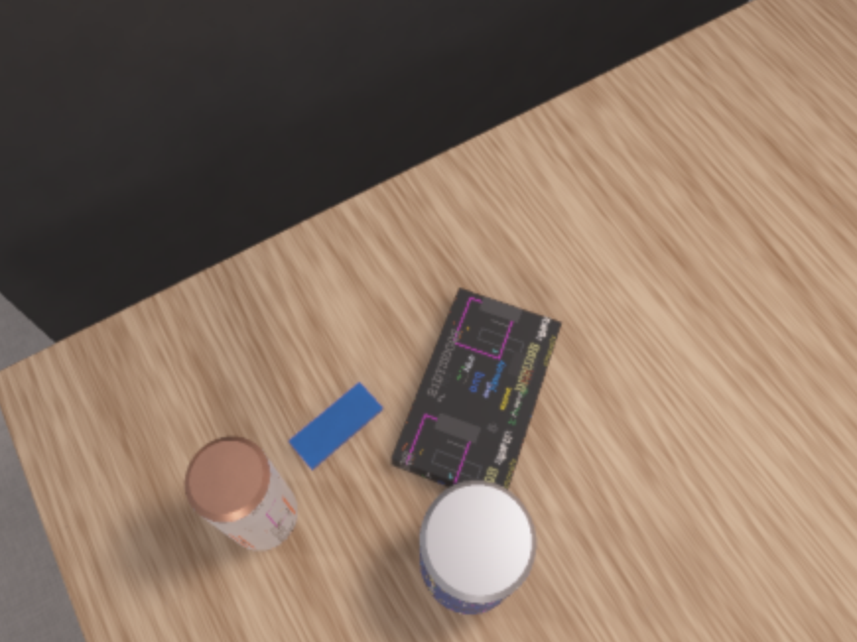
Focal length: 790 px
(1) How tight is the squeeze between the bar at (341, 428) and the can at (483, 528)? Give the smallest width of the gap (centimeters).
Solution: 9.4
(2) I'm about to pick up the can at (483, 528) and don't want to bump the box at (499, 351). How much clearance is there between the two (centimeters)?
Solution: 0.8
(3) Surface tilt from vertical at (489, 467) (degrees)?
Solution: 90
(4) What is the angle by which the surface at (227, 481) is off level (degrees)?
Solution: 0
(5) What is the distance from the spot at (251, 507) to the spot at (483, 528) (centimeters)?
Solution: 14.5
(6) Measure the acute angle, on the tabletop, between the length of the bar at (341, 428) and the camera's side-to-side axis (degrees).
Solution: 42
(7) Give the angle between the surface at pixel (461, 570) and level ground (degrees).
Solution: 0
